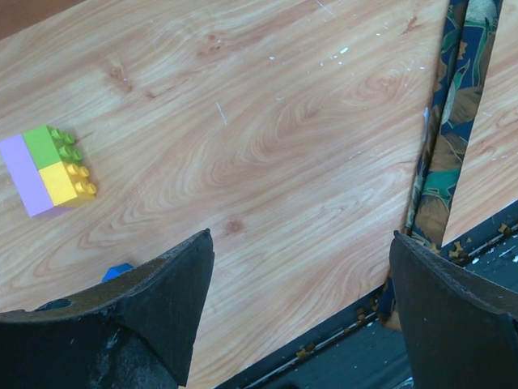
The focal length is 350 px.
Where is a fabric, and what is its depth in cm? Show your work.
Pixel: (471, 23)
Opposite edges: (426, 117), (472, 127)
Apparent size = √((472 − 426)² + (127 − 117)²) = 47 px
True size ≈ 4.4 cm
Depth = focal length × true size / apparent size = 350 × 4.4 / 47 = 32.8 cm
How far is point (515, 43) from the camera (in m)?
0.36
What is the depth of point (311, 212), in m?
0.33
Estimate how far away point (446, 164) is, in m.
0.33
